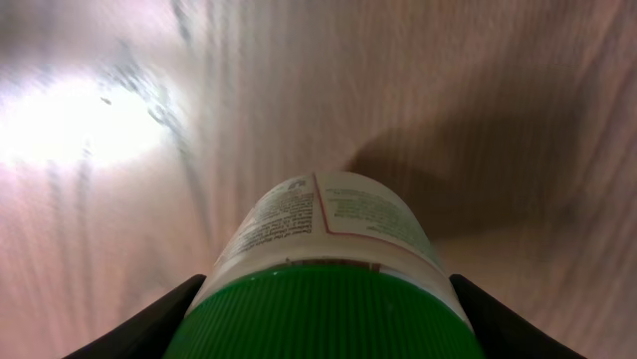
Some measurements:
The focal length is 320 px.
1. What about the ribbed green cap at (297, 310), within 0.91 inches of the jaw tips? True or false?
False
